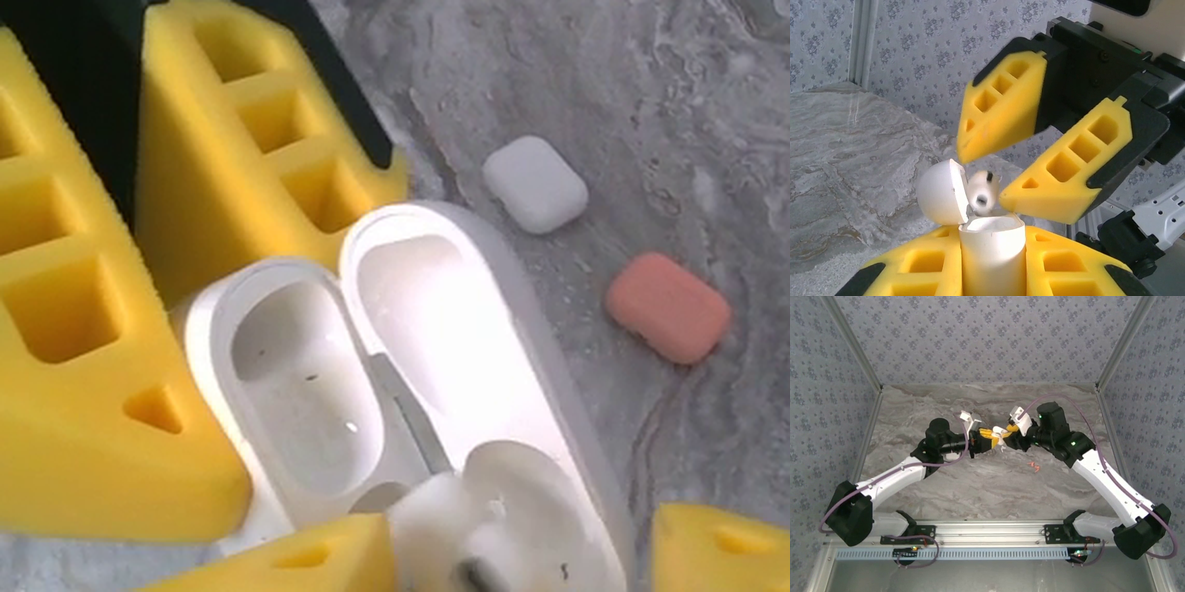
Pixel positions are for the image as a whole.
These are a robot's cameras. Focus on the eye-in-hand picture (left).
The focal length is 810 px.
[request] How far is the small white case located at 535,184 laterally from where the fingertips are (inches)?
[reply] right: 0.5 in
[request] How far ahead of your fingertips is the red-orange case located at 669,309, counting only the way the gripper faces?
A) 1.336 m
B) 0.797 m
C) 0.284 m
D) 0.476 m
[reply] C
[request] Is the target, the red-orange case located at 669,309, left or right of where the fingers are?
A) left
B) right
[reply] B
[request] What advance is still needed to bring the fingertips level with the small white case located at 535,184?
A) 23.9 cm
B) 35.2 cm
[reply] B
